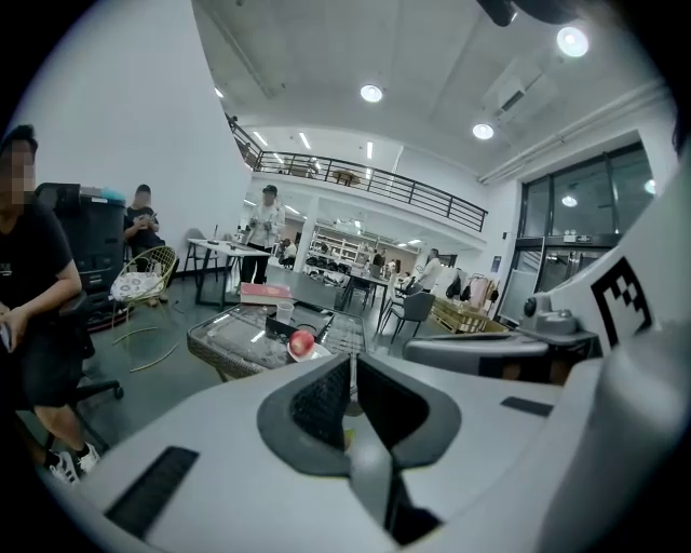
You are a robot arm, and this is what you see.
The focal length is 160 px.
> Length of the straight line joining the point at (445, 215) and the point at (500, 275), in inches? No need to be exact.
Approximately 92 in.
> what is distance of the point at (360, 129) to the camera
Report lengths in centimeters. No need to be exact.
Approximately 411 cm.
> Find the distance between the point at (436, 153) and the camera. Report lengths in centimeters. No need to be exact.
Approximately 409 cm.
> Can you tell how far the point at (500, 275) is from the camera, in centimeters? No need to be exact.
Approximately 333 cm.
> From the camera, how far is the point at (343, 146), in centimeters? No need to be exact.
Approximately 517 cm.
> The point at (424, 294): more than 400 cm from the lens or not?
No.
